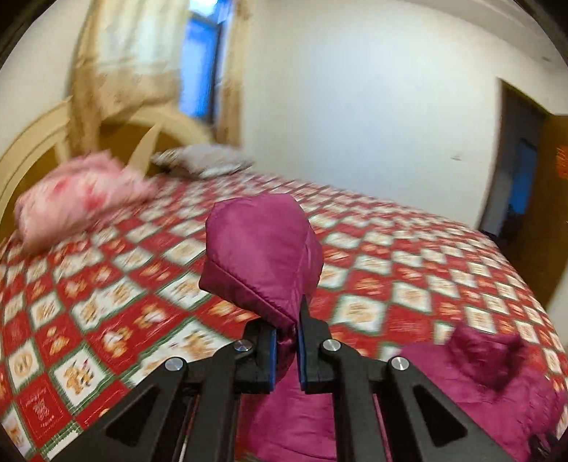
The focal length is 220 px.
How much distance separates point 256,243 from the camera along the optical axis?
94 millimetres

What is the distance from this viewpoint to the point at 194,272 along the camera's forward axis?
1.261 ft

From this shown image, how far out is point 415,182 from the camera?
166.0cm

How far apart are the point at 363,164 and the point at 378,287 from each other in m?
1.62

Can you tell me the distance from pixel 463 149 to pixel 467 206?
515 mm

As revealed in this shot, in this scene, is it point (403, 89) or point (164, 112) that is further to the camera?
point (403, 89)

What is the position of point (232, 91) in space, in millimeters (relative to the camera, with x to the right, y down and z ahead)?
(-392, -1076, 1451)

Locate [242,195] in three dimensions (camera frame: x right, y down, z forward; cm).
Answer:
(-16.3, -13.9, 86.2)

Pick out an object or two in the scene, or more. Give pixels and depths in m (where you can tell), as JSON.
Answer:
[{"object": "grey pillow", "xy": [201, 160], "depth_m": 1.059}, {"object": "pink pillow", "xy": [77, 196]}, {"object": "headboard", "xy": [23, 152]}, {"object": "jacket", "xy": [463, 389]}]

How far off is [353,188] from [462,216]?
3.569ft

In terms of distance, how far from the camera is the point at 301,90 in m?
1.73

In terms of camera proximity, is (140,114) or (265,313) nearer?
(265,313)

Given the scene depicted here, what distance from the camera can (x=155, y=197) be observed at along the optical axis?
2.482 feet

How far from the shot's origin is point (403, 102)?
146.0 cm

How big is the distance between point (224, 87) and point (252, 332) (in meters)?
1.76

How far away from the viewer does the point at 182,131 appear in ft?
3.90

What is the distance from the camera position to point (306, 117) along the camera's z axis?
180.3 centimetres

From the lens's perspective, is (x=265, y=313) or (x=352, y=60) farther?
(x=352, y=60)
